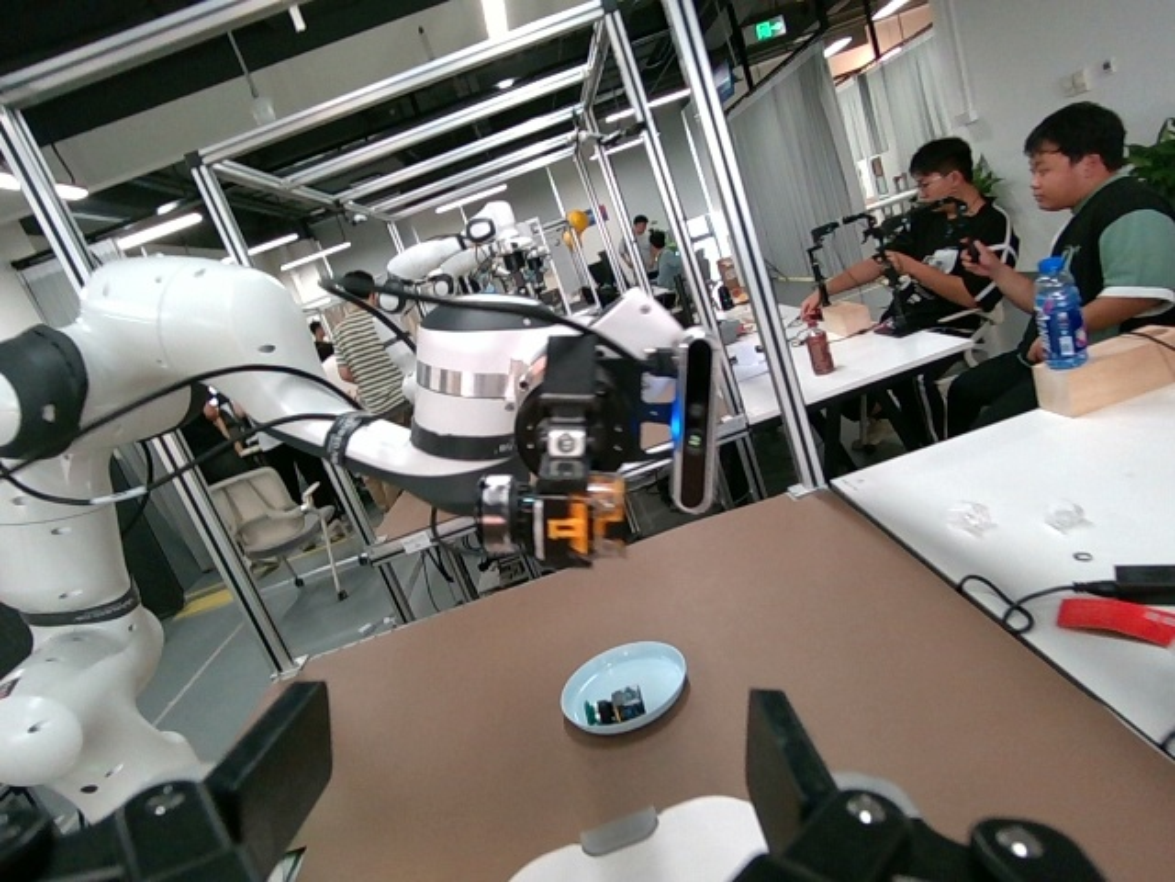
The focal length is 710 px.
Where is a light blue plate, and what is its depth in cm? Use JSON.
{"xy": [650, 666], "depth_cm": 102.6}
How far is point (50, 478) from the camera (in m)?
0.60
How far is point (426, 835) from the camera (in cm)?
86.6
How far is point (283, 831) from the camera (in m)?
0.13
